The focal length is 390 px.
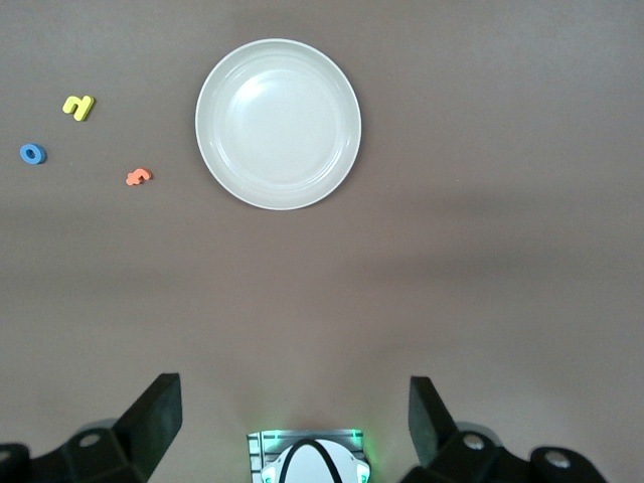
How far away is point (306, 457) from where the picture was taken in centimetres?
62.6

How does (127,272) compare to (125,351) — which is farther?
(125,351)

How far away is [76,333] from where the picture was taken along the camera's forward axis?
57.8 centimetres

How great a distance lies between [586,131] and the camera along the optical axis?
50.2 cm

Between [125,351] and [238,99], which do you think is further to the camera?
[125,351]

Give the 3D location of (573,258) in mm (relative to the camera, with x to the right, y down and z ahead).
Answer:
(361, 22, 561)

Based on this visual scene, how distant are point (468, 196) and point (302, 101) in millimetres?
253

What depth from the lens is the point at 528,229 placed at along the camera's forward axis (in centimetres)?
54.5

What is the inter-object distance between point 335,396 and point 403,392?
110mm

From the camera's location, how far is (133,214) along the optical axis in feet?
1.708

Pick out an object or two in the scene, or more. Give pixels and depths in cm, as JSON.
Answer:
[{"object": "beige plate", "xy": [277, 123], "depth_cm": 48.3}]

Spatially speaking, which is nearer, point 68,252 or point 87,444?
point 87,444

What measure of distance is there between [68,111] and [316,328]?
1.417 feet

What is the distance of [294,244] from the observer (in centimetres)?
54.2

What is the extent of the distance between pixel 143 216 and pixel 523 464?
20.58 inches

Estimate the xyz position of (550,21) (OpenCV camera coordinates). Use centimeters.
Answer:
(26.9, -26.3, 45.8)

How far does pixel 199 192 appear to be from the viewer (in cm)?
51.4

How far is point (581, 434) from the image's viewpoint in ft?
2.208
